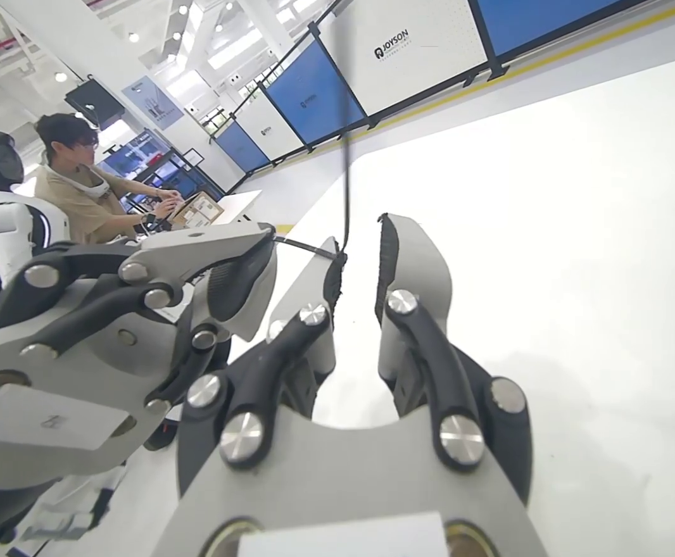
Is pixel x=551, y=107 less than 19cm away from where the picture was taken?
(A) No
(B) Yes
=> (A) No
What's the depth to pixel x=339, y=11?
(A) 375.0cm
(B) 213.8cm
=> (B) 213.8cm
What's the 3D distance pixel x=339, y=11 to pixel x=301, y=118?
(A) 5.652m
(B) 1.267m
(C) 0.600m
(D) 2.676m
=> (B) 1.267m
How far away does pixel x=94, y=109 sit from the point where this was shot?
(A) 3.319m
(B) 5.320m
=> (A) 3.319m
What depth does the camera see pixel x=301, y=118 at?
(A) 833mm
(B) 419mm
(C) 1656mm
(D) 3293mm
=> (D) 3293mm
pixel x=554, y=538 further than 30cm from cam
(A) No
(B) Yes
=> (A) No
